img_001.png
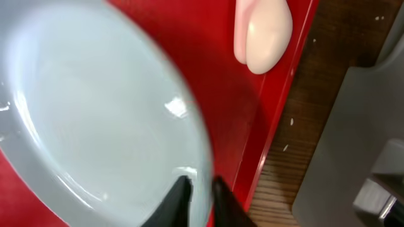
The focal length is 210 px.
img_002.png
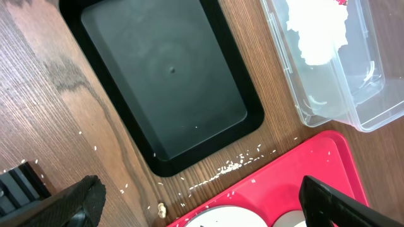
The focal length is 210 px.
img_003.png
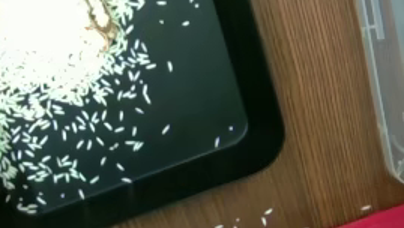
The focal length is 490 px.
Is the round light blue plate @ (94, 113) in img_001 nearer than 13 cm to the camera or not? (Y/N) N
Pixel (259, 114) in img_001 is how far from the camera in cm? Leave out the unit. 17.3
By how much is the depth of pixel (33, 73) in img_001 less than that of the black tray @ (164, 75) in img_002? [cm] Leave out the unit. 14.9
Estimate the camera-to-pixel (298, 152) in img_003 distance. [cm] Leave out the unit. 34.6
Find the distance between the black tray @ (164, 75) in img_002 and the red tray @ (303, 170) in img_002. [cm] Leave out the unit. 30.6
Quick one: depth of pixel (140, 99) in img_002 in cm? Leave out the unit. 30.7
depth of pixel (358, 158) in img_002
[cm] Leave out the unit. 41.3
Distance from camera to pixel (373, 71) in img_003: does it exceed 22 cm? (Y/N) Y
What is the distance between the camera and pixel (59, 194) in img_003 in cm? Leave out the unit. 31.2
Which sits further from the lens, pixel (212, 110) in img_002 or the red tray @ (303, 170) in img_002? red tray @ (303, 170) in img_002
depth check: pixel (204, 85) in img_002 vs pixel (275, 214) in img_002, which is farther pixel (275, 214) in img_002
